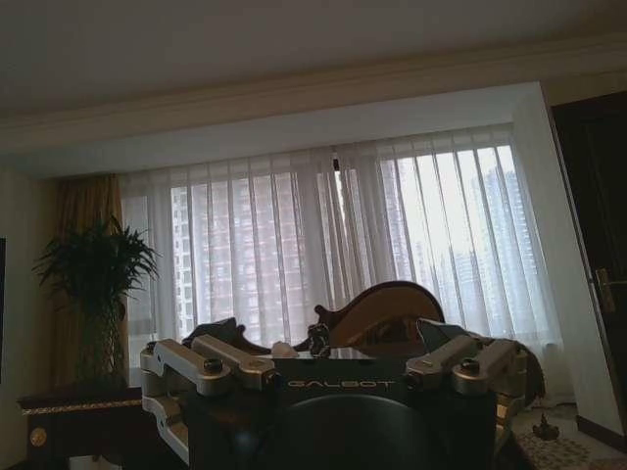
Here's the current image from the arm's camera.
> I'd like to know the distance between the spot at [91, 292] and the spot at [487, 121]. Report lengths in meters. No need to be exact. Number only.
3.2
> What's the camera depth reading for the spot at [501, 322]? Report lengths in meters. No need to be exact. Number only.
3.0
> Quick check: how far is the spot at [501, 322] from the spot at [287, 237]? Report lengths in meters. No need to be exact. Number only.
1.9
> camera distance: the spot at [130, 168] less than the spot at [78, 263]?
No
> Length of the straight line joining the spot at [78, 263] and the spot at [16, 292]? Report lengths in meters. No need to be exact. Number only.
0.8
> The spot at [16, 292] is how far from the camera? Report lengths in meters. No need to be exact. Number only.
2.8
